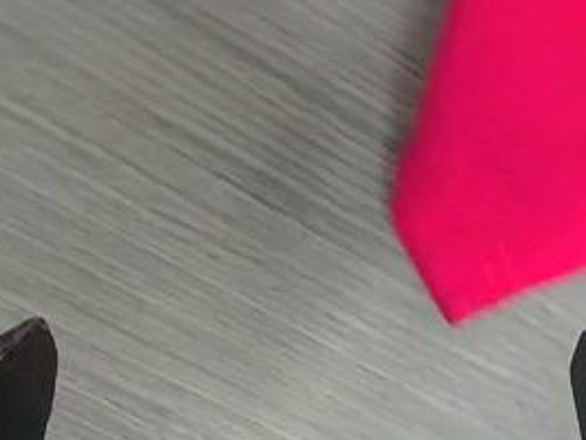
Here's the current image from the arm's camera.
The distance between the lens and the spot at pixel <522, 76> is 0.218 m.
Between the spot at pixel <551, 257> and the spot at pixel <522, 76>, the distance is 0.049 m.
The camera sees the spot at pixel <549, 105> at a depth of 0.221 m.
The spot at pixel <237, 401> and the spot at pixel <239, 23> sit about 0.104 m from each other.
